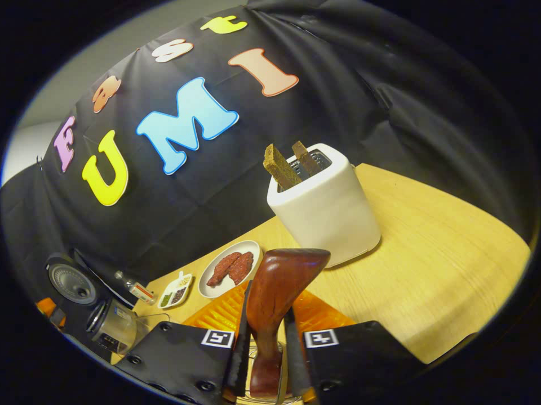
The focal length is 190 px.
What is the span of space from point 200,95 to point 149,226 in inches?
24.97

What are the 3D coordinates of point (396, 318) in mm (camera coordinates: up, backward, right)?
(-151, -126, 148)

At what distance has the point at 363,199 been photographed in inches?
8.62

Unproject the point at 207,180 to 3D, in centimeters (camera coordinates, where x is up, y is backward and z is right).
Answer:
(8.9, -61.2, -22.7)

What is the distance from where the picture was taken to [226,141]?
578mm

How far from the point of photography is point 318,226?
22.7 cm

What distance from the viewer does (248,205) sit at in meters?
0.651

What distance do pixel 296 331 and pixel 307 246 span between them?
178 millimetres

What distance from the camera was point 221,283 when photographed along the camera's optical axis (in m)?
0.394

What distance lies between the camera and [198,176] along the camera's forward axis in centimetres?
60.4

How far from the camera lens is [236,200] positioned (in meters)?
0.642

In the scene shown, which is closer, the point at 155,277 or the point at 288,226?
the point at 288,226

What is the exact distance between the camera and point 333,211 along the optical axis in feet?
0.712

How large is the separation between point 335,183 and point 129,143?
0.775m

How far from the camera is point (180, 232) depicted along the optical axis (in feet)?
2.170

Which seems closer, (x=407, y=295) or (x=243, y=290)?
(x=243, y=290)

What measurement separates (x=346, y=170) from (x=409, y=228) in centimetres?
16.9

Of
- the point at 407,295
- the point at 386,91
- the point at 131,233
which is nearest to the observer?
the point at 407,295

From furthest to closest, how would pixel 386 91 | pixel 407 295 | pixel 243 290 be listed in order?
1. pixel 386 91
2. pixel 407 295
3. pixel 243 290

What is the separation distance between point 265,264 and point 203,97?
2.269 feet

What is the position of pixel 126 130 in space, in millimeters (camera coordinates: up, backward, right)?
(350, -510, -600)

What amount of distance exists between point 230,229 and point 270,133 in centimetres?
43.0

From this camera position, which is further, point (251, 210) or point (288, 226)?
point (251, 210)
